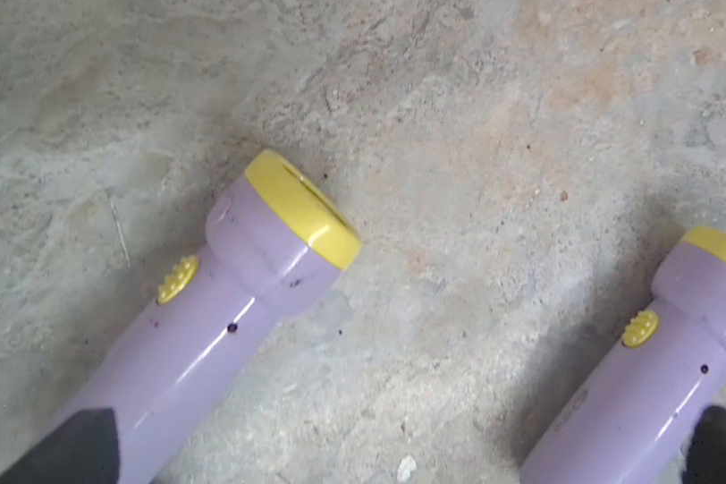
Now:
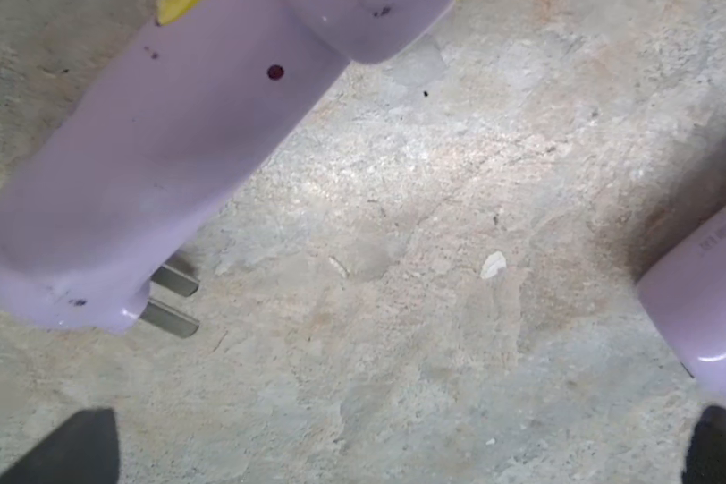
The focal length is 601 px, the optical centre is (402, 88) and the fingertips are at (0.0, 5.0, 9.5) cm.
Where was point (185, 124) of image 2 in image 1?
[171, 371]
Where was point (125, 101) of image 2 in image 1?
[133, 359]
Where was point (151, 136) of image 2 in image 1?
[149, 382]
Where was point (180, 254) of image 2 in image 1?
[157, 482]
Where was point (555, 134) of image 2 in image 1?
[438, 353]
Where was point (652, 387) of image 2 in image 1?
out of view
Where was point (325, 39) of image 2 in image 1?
[264, 302]
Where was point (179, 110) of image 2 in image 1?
[168, 362]
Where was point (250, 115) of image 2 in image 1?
[213, 363]
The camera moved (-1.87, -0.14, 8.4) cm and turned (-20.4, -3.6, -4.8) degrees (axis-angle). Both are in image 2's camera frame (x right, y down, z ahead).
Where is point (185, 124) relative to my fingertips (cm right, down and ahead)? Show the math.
Same point in image 1: (171, 371)
Lens distortion: small
With the camera's turn undone = (171, 371) rotated by (20.4, 3.6, 4.8) degrees = (220, 120)
Disparity in x = 220 - 185 = 35 px
Pixels from centre = 220 - 402 = -182 px
Depth = (focal length * move right - pixels from centre * move ahead) / disparity = (601 * (-1.87) - (-182) * 8.4) / 35 = (-1123.87 - (-1528.8)) / 35 = 404.93 / 35 = 11.6 cm
Right of the camera = (x - centre x) * depth / focal length = (185 - 402) * 11.6 / 601 = -4.2 cm
Down from the camera = (y - centre y) * depth / focal length = (124 - 88) * 11.6 / 601 = 0.7 cm
Offset = (right, down, depth) - fingertips = (-4.2, 0.7, 11.6) - (0.0, 5.0, 9.5) = (-4.2, -4.3, 2.1) cm
Between the fingers? no
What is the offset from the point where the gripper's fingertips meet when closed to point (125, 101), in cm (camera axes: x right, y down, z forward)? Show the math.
Same point in image 1: (133, 359)
Lens distortion: small
With the camera's turn undone = (133, 359) rotated by (20.4, 3.6, 4.8) degrees = (186, 106)
Disparity in x = 186 - 125 = 61 px
Pixels from centre = 186 - 402 = -216 px
Depth = (focal length * move right - pixels from centre * move ahead) / disparity = (601 * (-1.87) - (-216) * 8.4) / 61 = (-1123.87 - (-1814.4)) / 61 = 690.53 / 61 = 11.3 cm
Right of the camera = (x - centre x) * depth / focal length = (125 - 402) * 11.3 / 601 = -5.2 cm
Down from the camera = (y - centre y) * depth / focal length = (101 - 88) * 11.3 / 601 = 0.2 cm
Offset = (right, down, depth) - fingertips = (-5.2, 0.2, 11.3) - (0.0, 5.0, 9.5) = (-5.2, -4.8, 1.8) cm
Between the fingers? no
